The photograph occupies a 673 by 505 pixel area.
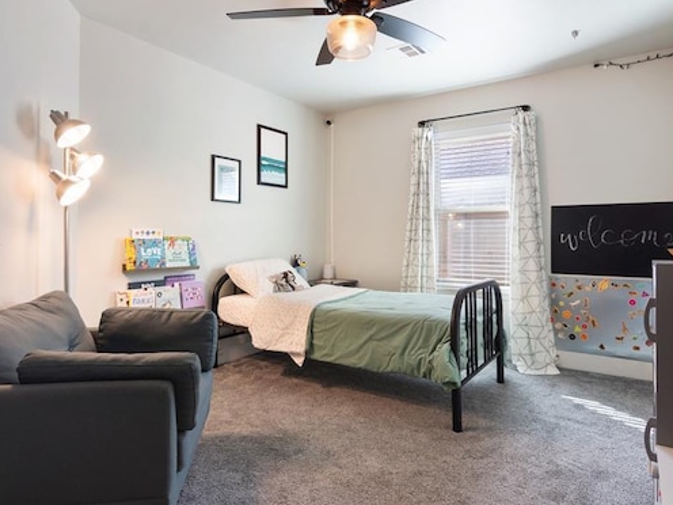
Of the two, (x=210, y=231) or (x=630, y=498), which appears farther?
(x=210, y=231)

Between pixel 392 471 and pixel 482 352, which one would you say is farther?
pixel 482 352

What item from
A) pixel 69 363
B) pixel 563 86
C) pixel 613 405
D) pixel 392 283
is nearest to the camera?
pixel 69 363

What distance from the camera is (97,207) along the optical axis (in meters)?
2.97

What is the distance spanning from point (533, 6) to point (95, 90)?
300 centimetres

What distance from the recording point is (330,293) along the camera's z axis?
11.6 ft

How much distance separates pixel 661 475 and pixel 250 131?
3.94 meters

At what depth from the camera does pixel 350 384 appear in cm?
316

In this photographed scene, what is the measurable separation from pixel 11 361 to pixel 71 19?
2.36m

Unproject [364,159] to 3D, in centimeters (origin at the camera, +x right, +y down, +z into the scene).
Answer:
(32, -107, 478)

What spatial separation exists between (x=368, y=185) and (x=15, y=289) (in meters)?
3.45

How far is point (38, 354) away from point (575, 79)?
418 centimetres

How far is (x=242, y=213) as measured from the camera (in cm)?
404

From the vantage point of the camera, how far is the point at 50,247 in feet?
8.04

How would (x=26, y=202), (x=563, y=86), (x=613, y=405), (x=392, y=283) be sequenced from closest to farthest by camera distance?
(x=26, y=202), (x=613, y=405), (x=563, y=86), (x=392, y=283)

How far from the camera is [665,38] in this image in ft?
9.97

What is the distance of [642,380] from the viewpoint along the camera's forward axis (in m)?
3.21

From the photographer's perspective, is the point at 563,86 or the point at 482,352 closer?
the point at 482,352

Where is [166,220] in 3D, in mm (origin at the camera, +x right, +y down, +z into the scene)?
(-1389, -256, 3396)

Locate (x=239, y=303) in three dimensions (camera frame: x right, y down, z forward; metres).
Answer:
(-0.82, 0.44, 3.51)

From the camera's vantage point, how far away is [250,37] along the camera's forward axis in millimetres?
3114

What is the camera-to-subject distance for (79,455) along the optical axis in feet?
4.12

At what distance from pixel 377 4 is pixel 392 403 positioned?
2395 mm
